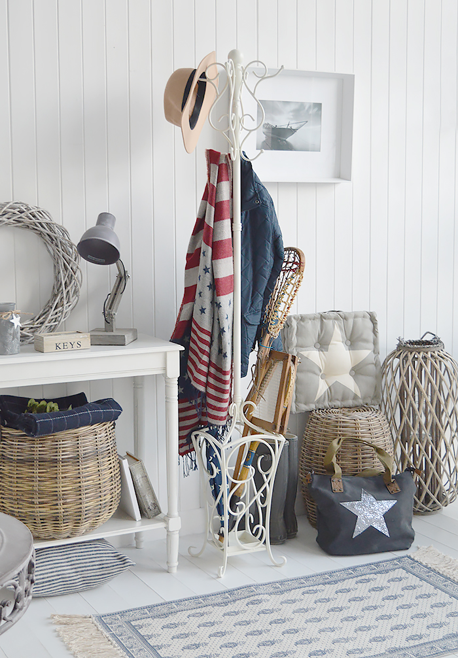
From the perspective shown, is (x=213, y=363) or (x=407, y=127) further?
(x=407, y=127)

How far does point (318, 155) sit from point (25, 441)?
164 centimetres

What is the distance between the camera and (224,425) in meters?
2.56

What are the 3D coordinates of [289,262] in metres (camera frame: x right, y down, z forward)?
(0.22, -0.24, 2.58)

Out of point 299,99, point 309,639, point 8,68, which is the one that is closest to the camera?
point 309,639

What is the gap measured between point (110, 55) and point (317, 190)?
987 millimetres

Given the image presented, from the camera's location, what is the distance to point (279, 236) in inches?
101

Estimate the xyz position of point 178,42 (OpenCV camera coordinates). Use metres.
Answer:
(-0.19, -1.07, 2.66)

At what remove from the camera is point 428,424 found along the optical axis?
299cm

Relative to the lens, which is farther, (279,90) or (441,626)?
(279,90)

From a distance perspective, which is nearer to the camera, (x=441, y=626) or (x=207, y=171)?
(x=441, y=626)

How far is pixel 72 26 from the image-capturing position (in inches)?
98.3

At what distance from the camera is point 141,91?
2.62 metres

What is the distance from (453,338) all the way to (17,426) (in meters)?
2.12

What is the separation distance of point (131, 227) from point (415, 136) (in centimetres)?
138

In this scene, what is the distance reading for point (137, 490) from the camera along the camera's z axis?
251 centimetres

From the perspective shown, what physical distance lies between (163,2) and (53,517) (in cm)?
186

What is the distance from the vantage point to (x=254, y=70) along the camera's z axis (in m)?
2.78

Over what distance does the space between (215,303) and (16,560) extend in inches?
59.4

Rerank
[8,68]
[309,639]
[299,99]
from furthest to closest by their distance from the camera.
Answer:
[299,99]
[8,68]
[309,639]

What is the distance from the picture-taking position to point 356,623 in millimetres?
2129

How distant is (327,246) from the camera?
3039mm

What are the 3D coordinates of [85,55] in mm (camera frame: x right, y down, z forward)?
(-510, -972, 2527)
